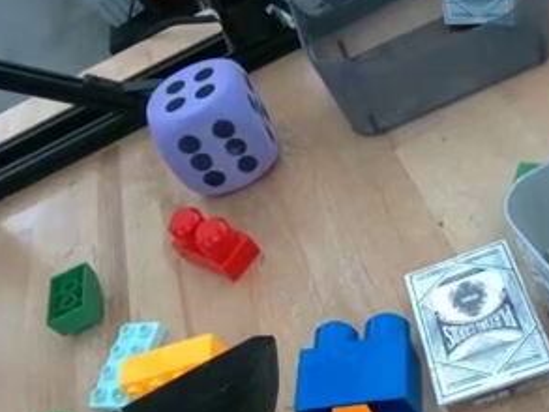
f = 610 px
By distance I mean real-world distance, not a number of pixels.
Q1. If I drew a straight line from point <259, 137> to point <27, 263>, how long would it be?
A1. approx. 248 mm

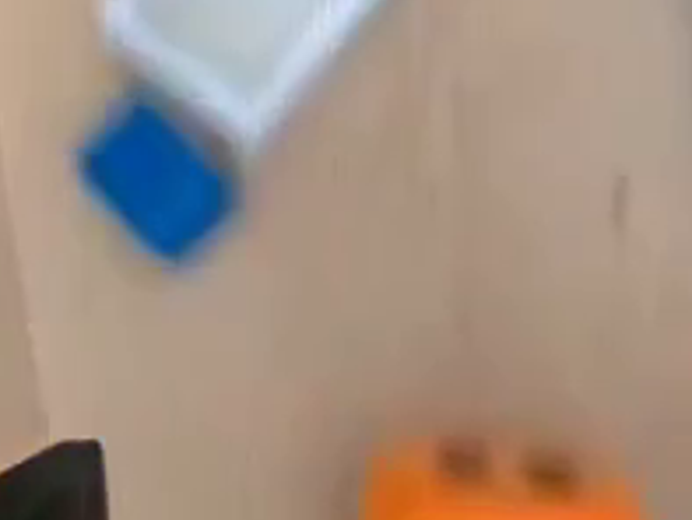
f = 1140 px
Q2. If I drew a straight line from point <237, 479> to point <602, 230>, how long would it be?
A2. approx. 145 mm

